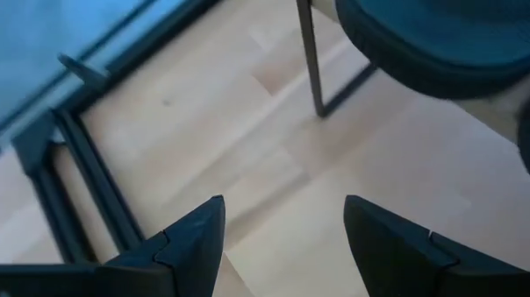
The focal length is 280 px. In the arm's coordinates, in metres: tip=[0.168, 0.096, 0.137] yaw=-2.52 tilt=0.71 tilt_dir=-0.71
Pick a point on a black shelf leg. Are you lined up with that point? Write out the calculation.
Black shelf leg: pixel (314, 58)
Spot straight below the gripper: (298, 237)
Offset right in the picture ≈ 0.020 m
Offset up in the picture ≈ 0.104 m
Picture right, in the arm's axes = (cos(yaw), sin(yaw)) = (cos(-2.52), sin(-2.52)) = (-0.813, -0.582)
Picture up, in the arm's axes = (-sin(yaw), cos(yaw)) = (0.582, -0.813)
Move = offset right × picture right + offset up × picture up = 0.020 × (-0.813, -0.582) + 0.104 × (0.582, -0.813) = (0.044, -0.096) m
Goal = tip + move = (0.168, 0.096) + (0.044, -0.096) = (0.212, 0.000) m
Length of the move = √(0.044² + (-0.096)²) = 0.106 m
Lined up (within 0.02 m)? 0.106 ≥ 0.02, so no
